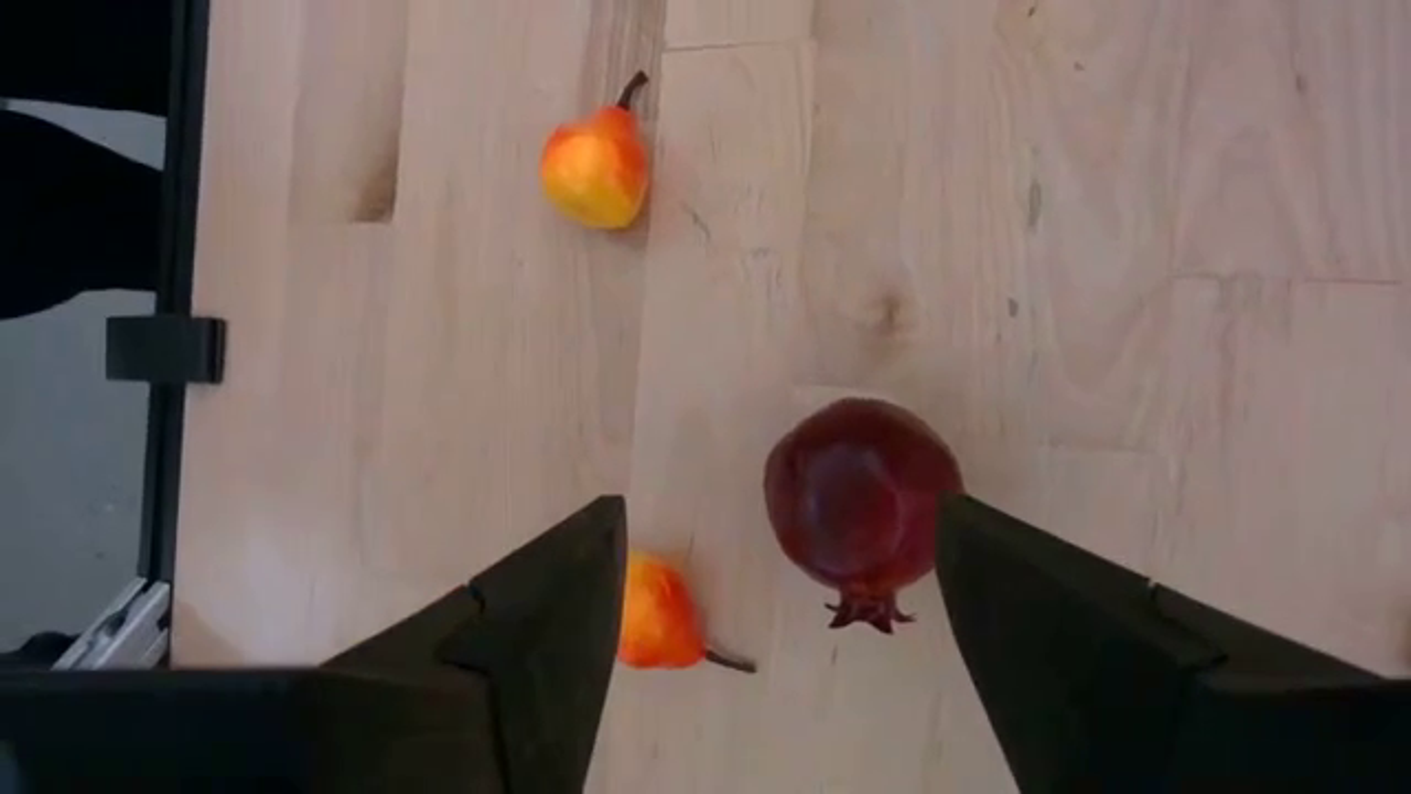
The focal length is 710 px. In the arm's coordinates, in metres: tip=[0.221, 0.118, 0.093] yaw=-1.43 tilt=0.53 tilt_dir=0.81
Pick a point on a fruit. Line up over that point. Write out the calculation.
Fruit: pixel (860, 466)
Spot straight below the gripper: (835, 498)
Offset right in the picture ≈ 0.005 m
Offset up in the picture ≈ 0.007 m
Picture right, in the arm's axes = (cos(yaw), sin(yaw)) = (cos(-1.43), sin(-1.43)) = (0.140, -0.990)
Picture up, in the arm's axes = (-sin(yaw), cos(yaw)) = (0.990, 0.140)
Move = offset right × picture right + offset up × picture up = 0.005 × (0.140, -0.990) + 0.007 × (0.990, 0.140) = (0.008, -0.004) m
New position = tip + move = (0.221, 0.118) + (0.008, -0.004) = (0.229, 0.114) m
Distance to move = √(0.008² + (-0.004)²) = 0.009 m
Lined up to begin with (within 0.02 m)? 0.009 < 0.02, so yes
